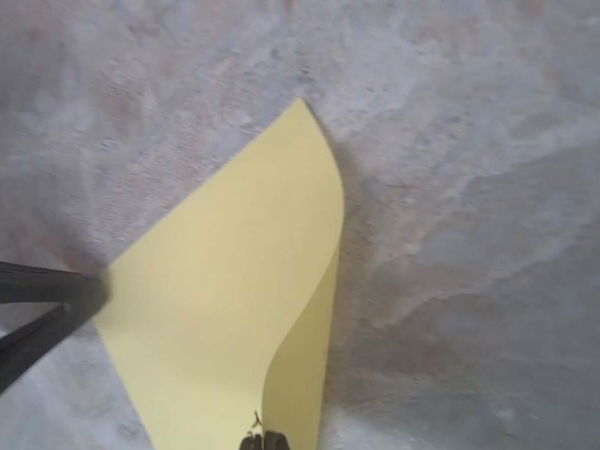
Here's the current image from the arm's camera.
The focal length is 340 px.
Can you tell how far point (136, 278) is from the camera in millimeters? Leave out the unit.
160
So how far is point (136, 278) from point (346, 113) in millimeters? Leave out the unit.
120
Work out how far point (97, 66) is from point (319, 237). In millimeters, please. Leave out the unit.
139
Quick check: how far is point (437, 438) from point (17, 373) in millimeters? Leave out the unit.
183
